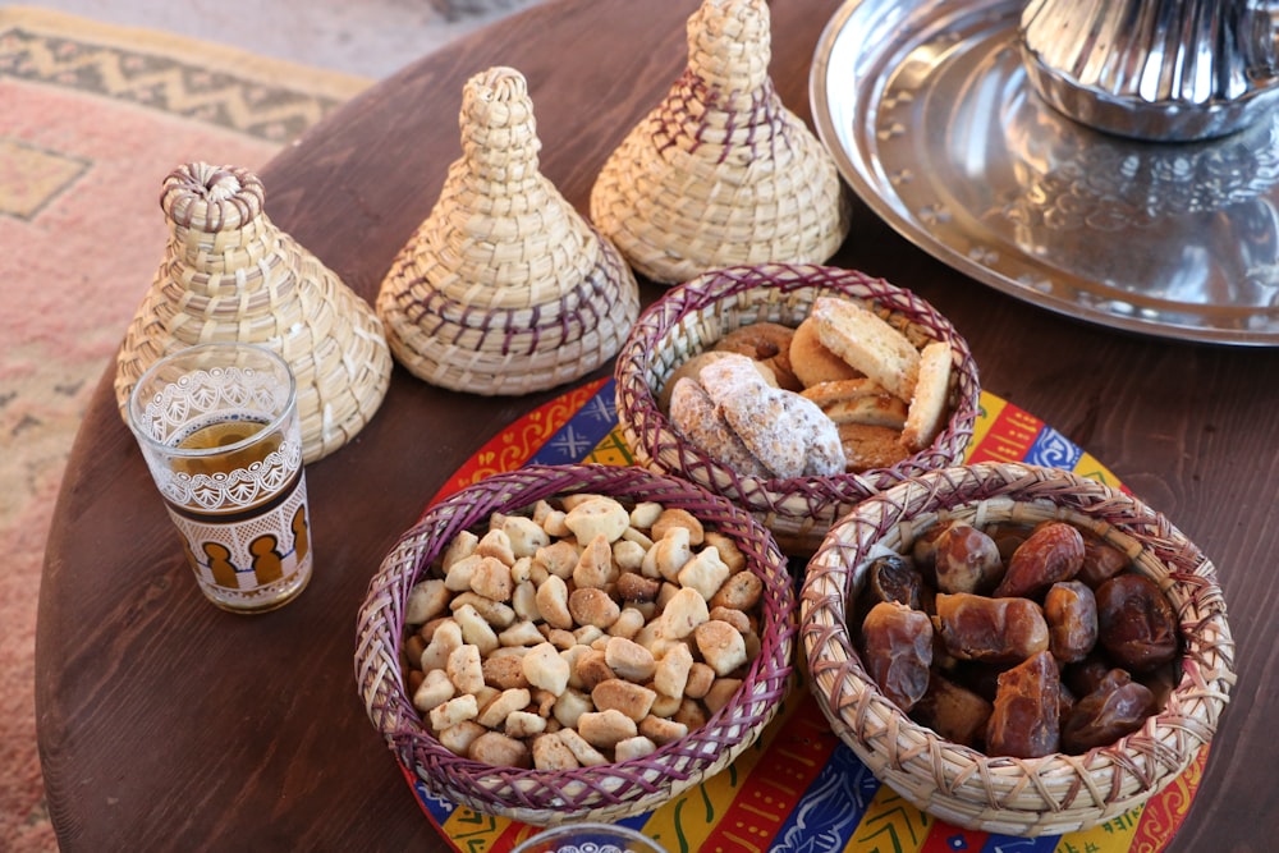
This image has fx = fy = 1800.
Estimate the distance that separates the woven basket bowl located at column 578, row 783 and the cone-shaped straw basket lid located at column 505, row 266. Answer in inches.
Estimated: 10.8 inches.
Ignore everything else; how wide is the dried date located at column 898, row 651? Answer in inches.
My estimate is 1.0 inches.
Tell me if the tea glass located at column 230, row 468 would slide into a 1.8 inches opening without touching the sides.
no
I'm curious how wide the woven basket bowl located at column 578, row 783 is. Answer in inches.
It measures about 6.3 inches.
